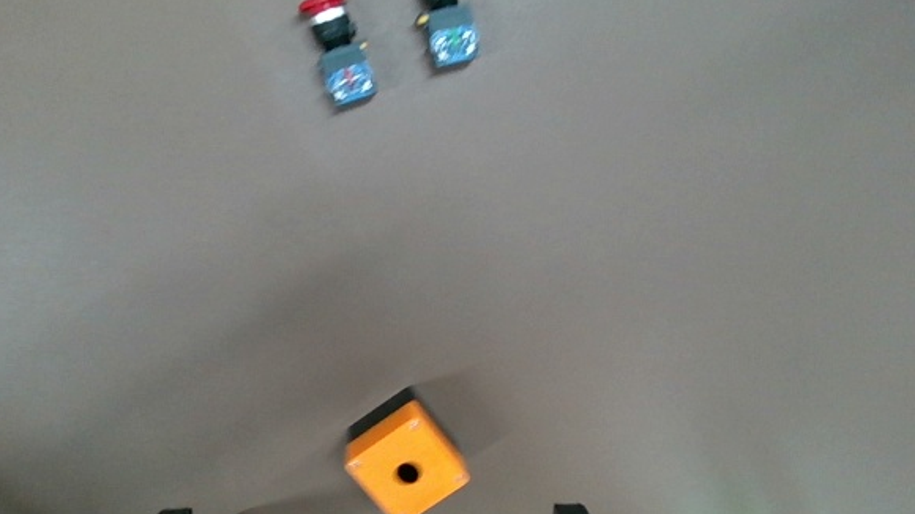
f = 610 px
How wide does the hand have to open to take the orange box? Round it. 3 inches
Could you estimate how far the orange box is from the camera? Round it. 20 inches
